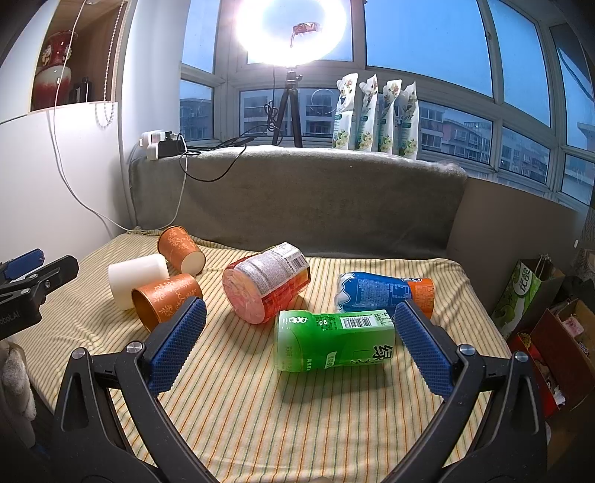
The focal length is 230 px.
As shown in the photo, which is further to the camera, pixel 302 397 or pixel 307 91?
pixel 307 91

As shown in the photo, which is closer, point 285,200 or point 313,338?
point 313,338

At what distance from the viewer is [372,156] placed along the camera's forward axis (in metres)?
0.42

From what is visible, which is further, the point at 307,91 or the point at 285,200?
the point at 307,91

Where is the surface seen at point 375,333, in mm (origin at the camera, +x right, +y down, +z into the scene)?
(74, 95, 199)

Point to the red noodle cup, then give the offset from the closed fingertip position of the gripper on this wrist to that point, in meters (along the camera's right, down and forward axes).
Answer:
[266,286], offset (-0.037, 0.021, 0.123)

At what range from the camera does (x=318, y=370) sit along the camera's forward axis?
21.5cm

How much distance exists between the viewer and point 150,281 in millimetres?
272

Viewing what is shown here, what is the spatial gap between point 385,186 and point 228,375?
16.30 inches

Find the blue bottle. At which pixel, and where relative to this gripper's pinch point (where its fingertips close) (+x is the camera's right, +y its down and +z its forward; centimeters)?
(383,292), offset (9.9, 3.1, 12.4)

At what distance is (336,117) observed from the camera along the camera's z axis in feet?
1.85

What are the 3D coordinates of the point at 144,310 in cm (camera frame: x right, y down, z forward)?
(-21.3, 10.4, 25.2)

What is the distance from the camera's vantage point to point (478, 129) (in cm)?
94.4

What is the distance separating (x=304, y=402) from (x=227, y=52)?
1.46 metres

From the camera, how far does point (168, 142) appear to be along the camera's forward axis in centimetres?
47.7

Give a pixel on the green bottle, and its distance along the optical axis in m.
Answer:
(334, 340), 0.195 m

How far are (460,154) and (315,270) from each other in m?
1.24

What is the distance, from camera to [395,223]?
45.2 cm

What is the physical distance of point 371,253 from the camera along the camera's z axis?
478 millimetres

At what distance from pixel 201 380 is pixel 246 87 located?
1320 mm
